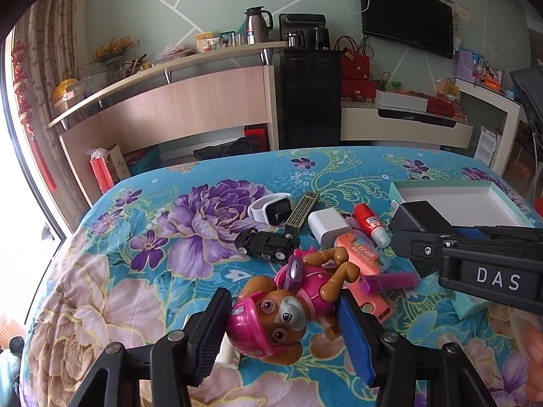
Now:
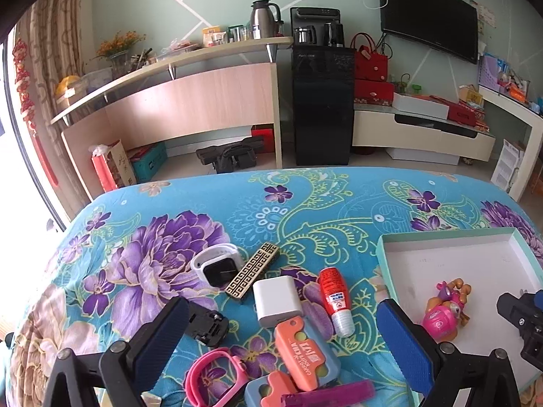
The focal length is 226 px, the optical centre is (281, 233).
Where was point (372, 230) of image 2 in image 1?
[382, 184]
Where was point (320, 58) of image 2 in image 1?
[309, 61]
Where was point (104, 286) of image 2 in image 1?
[155, 242]
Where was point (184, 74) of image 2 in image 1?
[179, 78]
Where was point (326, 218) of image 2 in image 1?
[346, 177]
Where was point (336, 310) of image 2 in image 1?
[374, 227]
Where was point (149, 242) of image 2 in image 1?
[195, 204]
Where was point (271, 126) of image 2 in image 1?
[264, 125]
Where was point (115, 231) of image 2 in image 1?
[153, 201]
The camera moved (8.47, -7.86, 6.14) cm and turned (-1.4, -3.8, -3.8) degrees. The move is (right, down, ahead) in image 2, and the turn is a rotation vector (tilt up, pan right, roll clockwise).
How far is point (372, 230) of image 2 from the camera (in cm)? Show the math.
Same point in image 1: (382, 184)
Lens distortion: too large to triangulate
Depth by eye ≈ 29.0 cm
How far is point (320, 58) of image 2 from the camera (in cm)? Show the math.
Same point in image 1: (309, 61)
Lens distortion: too large to triangulate
Depth by eye ≈ 85.5 cm
